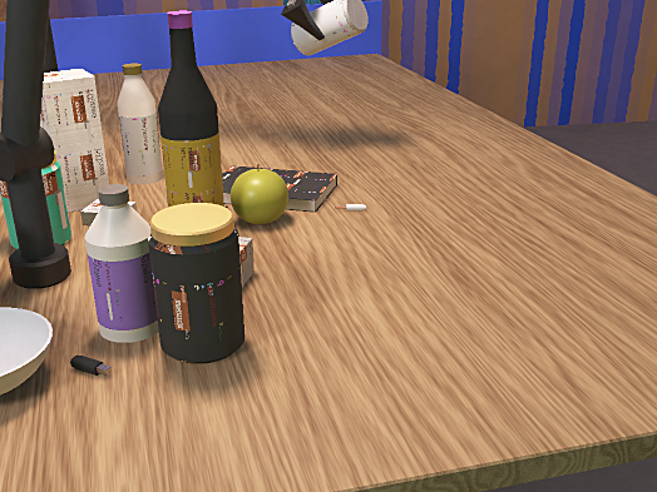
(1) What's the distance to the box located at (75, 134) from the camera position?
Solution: 44.0 inches
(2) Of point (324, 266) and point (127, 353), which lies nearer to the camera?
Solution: point (127, 353)
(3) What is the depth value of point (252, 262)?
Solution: 37.4 inches
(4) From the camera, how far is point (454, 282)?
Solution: 36.6 inches
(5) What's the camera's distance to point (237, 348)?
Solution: 30.7 inches
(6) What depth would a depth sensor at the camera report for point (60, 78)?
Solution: 43.0 inches
